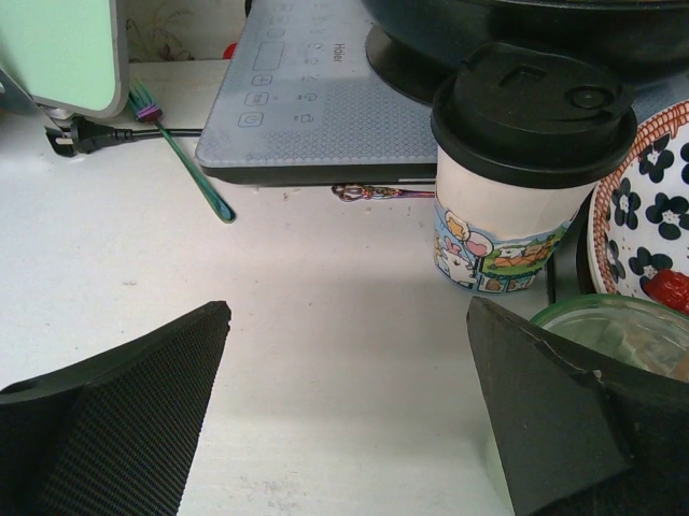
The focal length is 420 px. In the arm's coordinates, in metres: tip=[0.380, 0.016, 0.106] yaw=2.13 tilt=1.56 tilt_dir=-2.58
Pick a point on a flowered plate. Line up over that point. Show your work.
Flowered plate: pixel (640, 204)
Where the gripper would land: (350, 410)
Gap right in the image ~ 0.164 m
Gap up in the image ~ 0.090 m
Image right, in the arm's axes = (cos(yaw), sin(yaw)) = (cos(2.13), sin(2.13)) = (-0.531, 0.848)
Image up, in the arm's axes = (-sin(yaw), cos(yaw)) = (-0.848, -0.531)
Move = gap right * image right + gap up * image up = 0.164 * (-0.531, 0.848) + 0.090 * (-0.848, -0.531) = (-0.163, 0.091) m
New position = tip + move = (0.380, 0.016) + (-0.163, 0.091) = (0.217, 0.107) m
Length of the move = sqrt((-0.163)**2 + 0.091**2) = 0.187 m
Already lined up (within 0.02 m)? 0.187 >= 0.02, so no
